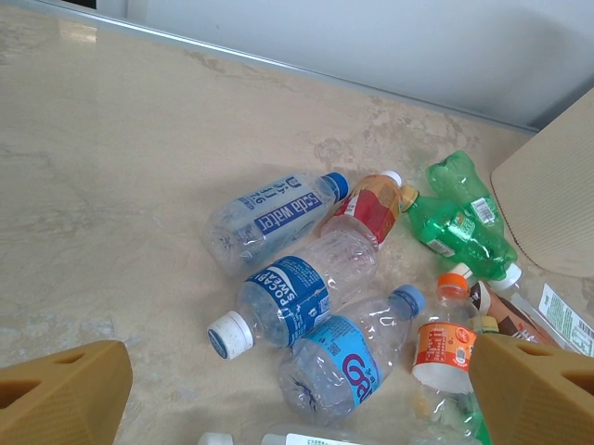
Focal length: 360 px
Q: How far do you reckon the green bottle at [464, 223] is from point [55, 366]? Answer in cm.
A: roughly 42.3 centimetres
Q: How far do you reckon point [339, 192] is from point [521, 387]? Answer in cm.
A: roughly 31.6 centimetres
Q: How far do you reckon point [324, 370] is from point [371, 306]? Answer in cm.
A: roughly 8.2 centimetres
Q: How far do you reckon point [43, 158] is from point [287, 102]? Answer in cm.
A: roughly 29.4 centimetres
Q: Tell me the distance between the camera and the green bottle at [464, 223]. Answer in cm.
A: roughly 41.7 centimetres
Q: What's nearer the camera in this picture, point [287, 102] or point [371, 306]?
A: point [371, 306]
Q: How far from the camera would you say point [521, 387] is? Answer in cm.
A: roughly 7.4 centimetres
